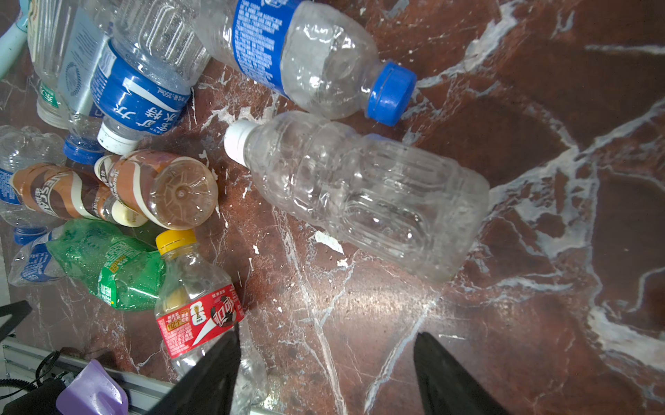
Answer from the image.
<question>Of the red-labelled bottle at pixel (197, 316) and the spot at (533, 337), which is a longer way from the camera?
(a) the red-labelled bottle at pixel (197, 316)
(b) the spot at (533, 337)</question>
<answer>a</answer>
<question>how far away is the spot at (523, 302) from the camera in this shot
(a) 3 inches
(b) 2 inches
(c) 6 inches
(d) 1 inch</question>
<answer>c</answer>
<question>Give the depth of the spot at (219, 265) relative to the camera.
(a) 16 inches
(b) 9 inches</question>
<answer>b</answer>
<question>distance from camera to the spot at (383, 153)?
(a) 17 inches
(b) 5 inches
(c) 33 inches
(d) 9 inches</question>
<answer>b</answer>
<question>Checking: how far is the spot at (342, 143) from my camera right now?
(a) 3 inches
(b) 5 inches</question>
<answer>b</answer>
